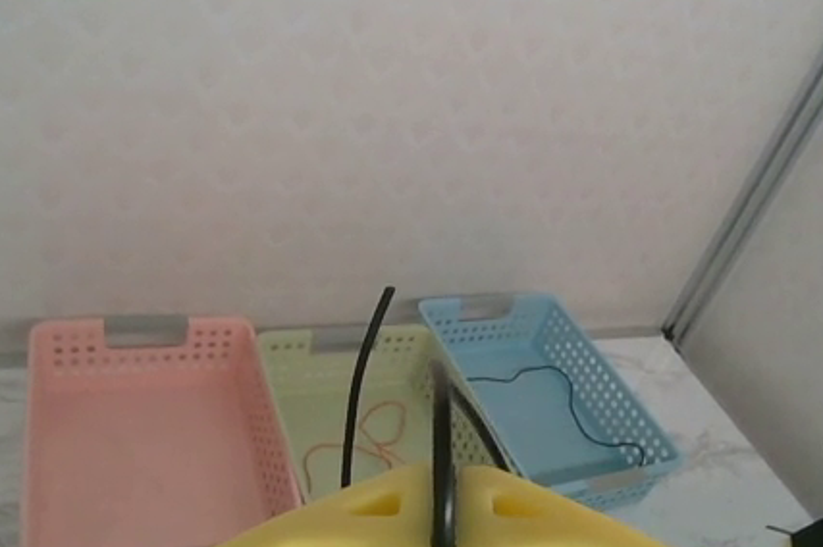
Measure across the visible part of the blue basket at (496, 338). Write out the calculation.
Physical span: about 30.7 cm
Edges: (469, 299), (632, 501)
Apparent span = sqrt((632 - 469)^2 + (501 - 299)^2) = 260 px
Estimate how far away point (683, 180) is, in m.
1.004
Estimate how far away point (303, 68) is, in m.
0.702
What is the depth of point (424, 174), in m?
0.837
